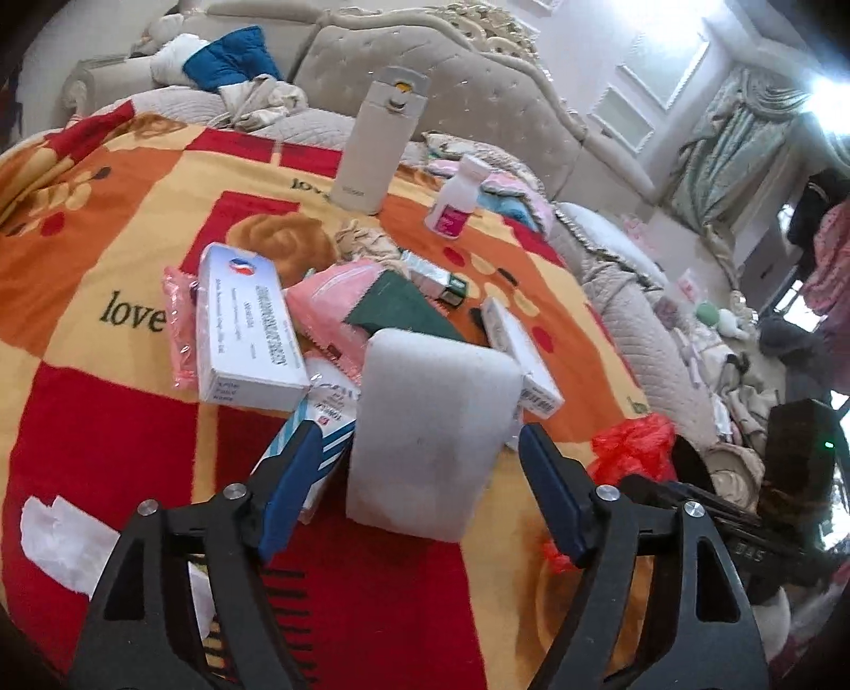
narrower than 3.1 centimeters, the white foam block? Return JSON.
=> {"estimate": false}
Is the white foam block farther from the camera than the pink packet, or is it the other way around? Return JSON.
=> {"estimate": "pink packet"}
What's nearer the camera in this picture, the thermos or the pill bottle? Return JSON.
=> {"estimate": "thermos"}
